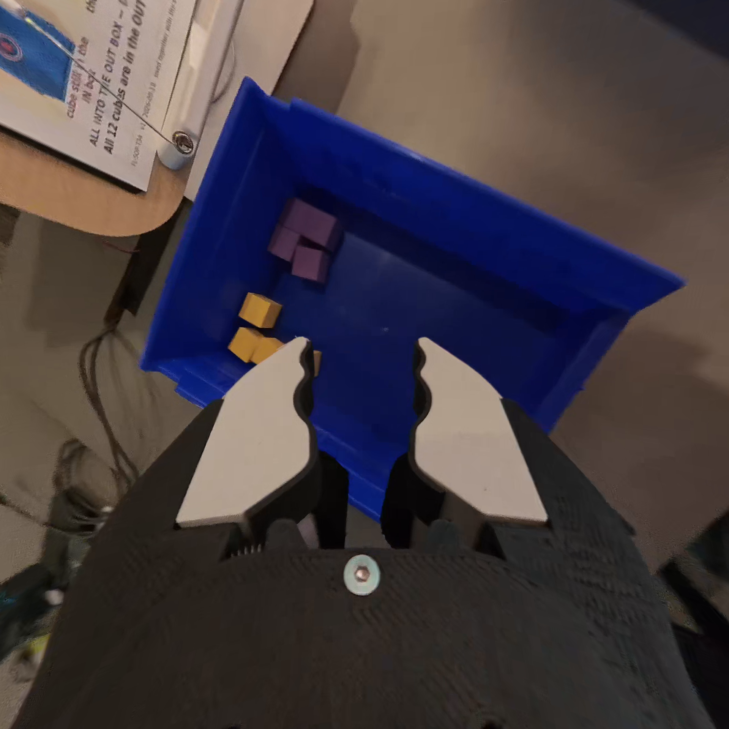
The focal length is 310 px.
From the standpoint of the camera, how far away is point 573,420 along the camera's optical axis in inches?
10.63

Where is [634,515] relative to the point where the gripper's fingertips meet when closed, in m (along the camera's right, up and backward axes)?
(0.238, -0.142, -0.125)

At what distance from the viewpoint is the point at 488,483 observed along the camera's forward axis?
6.8 cm

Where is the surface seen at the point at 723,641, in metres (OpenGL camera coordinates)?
(0.328, -0.253, -0.280)

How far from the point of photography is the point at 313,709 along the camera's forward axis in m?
0.04

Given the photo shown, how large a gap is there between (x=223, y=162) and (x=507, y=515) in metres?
0.25

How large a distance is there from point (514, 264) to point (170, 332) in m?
0.27

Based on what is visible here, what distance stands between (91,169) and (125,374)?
0.25 m

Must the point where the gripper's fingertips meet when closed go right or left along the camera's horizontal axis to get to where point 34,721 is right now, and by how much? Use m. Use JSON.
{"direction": "left", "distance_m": 0.042}

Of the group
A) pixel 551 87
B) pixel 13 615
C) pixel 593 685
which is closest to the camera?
pixel 593 685

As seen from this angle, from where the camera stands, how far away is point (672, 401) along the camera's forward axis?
253 millimetres

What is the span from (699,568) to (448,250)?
15.47 inches

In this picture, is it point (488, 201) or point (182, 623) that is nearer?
point (182, 623)

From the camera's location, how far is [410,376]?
11.54 inches

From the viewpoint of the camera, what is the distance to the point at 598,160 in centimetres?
24.4

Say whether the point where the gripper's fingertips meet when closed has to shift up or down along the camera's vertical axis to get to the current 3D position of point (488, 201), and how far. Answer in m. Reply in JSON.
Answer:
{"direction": "up", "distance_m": 0.084}

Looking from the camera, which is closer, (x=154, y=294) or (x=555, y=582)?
(x=555, y=582)

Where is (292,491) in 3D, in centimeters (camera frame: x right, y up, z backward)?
(-1.6, -2.8, -6.8)

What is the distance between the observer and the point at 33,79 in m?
0.16

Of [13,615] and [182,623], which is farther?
[13,615]

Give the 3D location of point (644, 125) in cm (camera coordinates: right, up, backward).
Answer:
(21.5, 18.4, -23.5)

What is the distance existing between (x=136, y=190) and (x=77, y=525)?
479 mm

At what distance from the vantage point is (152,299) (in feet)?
1.12

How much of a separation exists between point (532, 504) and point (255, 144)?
0.879 ft

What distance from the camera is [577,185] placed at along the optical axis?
0.816 feet

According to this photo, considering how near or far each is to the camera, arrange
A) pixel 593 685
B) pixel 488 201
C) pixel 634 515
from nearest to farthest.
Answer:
pixel 593 685, pixel 488 201, pixel 634 515

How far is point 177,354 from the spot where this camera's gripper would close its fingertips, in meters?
0.19
